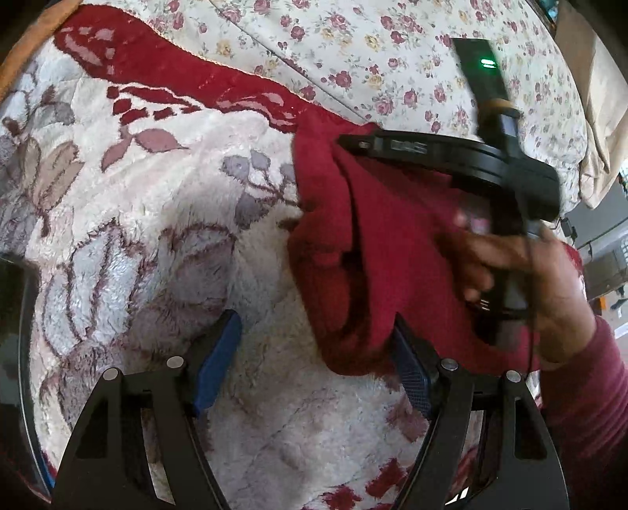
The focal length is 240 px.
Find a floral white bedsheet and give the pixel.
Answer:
(393, 59)

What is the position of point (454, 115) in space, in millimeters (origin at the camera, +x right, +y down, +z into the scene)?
(246, -244, 307)

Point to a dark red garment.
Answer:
(377, 251)

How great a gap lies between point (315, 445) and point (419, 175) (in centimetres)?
19.1

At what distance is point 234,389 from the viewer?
9.7cm

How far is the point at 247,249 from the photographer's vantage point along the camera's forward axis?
13.2 cm

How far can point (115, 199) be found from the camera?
0.376 ft

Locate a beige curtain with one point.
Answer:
[601,98]

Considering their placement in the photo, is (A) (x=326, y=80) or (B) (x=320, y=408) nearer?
(B) (x=320, y=408)

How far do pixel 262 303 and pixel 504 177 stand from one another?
141 mm

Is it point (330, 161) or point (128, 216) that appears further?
point (330, 161)

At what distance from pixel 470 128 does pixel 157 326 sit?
504 mm

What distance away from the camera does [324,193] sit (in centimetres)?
14.7

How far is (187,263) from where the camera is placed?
4.09 inches

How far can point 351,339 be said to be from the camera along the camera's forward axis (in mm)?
112

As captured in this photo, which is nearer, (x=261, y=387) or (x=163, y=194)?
(x=261, y=387)

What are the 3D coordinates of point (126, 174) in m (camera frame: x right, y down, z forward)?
(-0.131, -0.059, 0.126)

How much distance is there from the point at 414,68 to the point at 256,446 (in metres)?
0.455

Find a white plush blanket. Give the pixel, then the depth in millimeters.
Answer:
(165, 220), 116 millimeters

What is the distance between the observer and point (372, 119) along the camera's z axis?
1.036ft

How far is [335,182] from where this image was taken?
0.149 m
